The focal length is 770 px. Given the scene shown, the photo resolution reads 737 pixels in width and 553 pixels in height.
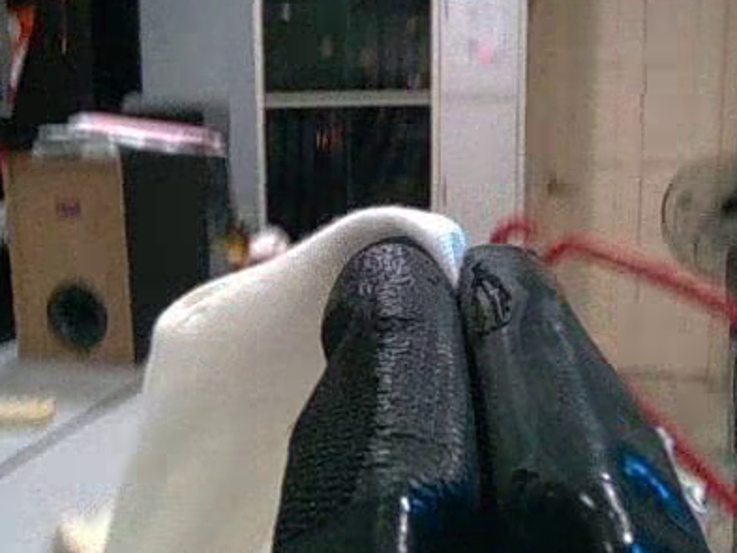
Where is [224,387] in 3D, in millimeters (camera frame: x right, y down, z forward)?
(-22, 17, 118)

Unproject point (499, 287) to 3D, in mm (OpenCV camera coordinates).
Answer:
(14, 1, 80)

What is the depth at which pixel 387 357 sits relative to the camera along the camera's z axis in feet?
0.227

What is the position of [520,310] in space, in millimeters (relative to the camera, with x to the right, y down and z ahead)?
(15, 3, 75)

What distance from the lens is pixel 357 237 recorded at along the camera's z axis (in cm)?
10.0

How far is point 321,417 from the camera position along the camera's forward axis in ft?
0.223

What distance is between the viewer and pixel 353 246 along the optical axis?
0.330 feet

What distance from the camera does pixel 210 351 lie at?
0.392ft

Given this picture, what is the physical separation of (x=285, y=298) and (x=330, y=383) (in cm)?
3.8

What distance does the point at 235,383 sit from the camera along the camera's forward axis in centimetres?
11.7

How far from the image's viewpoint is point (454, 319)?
7.8cm

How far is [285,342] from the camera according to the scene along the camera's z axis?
0.110m

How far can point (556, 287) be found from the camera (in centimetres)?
8.1
